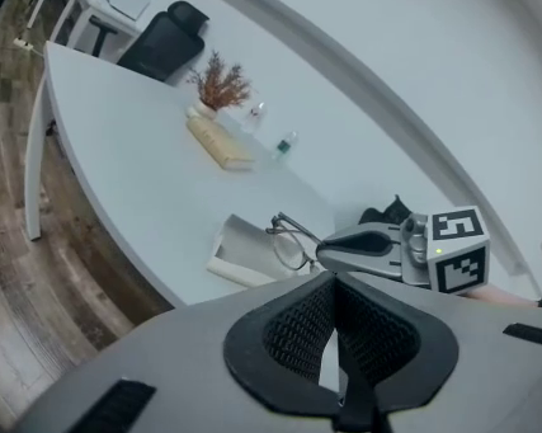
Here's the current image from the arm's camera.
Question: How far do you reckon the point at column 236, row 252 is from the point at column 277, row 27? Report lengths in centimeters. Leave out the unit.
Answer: 134.6

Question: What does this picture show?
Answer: It shows a tilted view of a white table with a few objects on it, with a second gripper reaching in from the right and your own gripper in the foreground.

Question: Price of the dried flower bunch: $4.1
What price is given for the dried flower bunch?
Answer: $4.1

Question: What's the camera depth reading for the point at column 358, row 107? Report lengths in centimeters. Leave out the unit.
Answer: 90.6

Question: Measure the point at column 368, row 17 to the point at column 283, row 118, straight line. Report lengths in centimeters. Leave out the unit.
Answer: 78.7

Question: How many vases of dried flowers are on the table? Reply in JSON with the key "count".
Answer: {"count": 1}

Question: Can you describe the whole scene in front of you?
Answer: A long white table stands against a pale wall, seen at a tilt, with a vase of reddish-brown dried flowers, a yellowish book-like box, small clear bottles and an open white case on it. A second gripper with black-and-white markers on a white cube is by the open case, holding a pair of glasses or something like them. A dark office chair and a wood-look floor are visible on the left, and your own gripper fills the bottom of the view.

